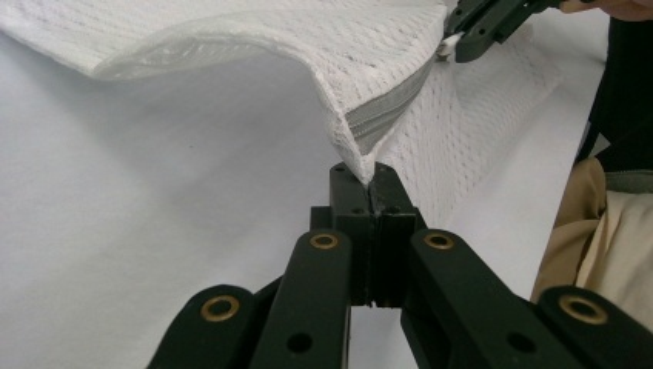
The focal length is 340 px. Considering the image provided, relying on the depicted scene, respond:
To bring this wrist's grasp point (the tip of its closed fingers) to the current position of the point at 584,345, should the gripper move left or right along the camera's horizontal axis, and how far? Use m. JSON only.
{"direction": "right", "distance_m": 0.029}

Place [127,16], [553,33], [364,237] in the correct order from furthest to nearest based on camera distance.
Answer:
[553,33] → [127,16] → [364,237]

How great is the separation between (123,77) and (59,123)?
0.032 meters

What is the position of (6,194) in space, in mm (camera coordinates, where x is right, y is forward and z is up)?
(-115, 119, -3)

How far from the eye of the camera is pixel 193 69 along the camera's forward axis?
0.163 m

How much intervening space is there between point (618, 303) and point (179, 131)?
11.67 inches

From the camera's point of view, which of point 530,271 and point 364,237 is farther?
point 530,271

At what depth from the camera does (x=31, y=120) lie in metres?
0.130

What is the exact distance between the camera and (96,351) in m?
0.111

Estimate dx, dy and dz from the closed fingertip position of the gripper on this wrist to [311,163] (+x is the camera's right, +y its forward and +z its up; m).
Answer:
(-0.017, 0.055, 0.012)

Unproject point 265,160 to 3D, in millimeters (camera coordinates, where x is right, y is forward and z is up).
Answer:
(-29, 159, 11)

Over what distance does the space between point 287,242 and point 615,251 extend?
0.252m

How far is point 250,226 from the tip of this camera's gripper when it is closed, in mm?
57

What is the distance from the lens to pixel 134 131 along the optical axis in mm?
142

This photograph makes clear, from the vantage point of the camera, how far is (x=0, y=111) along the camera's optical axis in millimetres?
128

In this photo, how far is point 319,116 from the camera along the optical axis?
0.587 ft

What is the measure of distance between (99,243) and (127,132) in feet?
0.156

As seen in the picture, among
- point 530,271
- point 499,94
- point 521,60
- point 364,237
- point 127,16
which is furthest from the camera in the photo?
point 521,60

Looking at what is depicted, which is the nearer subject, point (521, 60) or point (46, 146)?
point (46, 146)

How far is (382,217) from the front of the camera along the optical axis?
3.27 inches

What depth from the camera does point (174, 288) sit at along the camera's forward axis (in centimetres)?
12.6

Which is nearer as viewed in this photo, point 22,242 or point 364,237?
point 364,237

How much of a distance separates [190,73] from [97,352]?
0.122m

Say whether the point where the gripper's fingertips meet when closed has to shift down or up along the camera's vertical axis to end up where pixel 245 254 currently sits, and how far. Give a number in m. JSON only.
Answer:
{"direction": "down", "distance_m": 0.027}

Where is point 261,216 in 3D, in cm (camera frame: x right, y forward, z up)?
(-2.9, 14.8, -1.4)

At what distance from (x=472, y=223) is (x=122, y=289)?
0.564 ft

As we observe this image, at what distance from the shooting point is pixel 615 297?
0.230 meters
